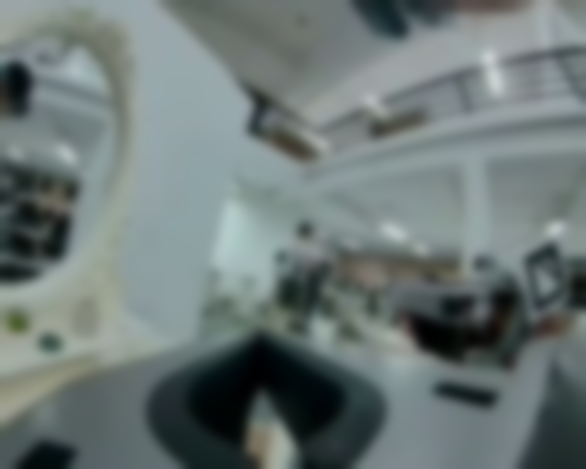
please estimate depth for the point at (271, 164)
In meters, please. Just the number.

3.05

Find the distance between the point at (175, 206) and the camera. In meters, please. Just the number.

0.76

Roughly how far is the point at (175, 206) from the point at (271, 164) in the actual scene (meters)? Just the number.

2.51

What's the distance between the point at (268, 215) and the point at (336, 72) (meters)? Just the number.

3.37

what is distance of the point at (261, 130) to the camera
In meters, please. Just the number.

3.03

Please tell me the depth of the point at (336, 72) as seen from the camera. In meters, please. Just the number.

3.37

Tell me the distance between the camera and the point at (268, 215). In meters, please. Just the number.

4.19

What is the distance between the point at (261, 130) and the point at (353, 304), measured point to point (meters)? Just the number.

5.11

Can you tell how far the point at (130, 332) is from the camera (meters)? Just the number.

0.39

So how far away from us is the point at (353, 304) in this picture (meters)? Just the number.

5.59

